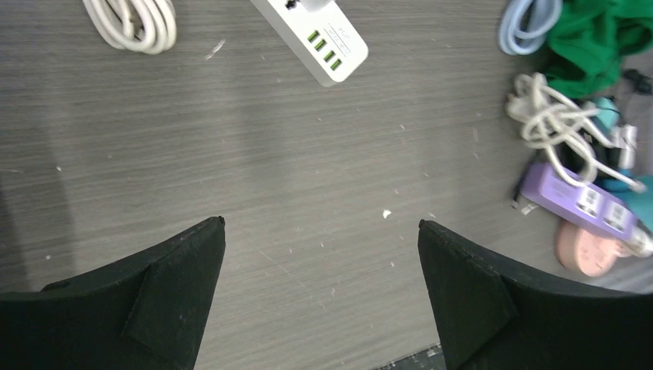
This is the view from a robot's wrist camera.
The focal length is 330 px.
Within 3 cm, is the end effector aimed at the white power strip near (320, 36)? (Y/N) Y.
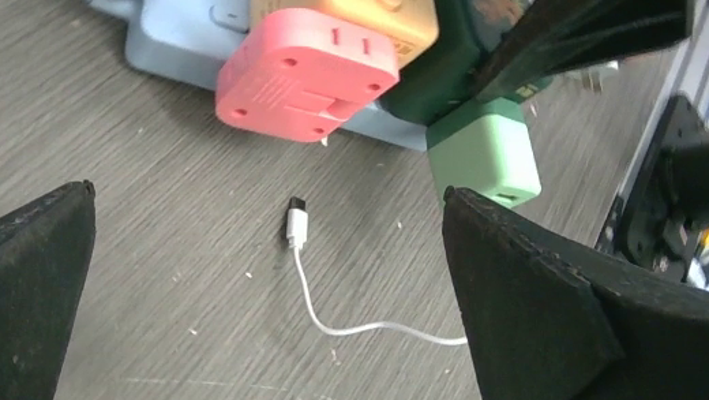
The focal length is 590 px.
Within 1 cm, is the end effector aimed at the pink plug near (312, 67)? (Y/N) N.
